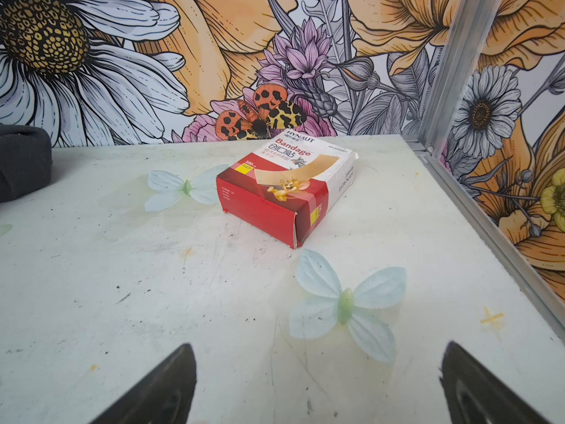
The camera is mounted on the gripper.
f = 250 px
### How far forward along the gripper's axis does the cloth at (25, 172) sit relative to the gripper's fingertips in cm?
21.7

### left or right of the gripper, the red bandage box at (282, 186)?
left

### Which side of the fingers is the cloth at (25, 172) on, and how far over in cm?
33.3 to the left

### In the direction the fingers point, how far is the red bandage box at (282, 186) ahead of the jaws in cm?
17.8

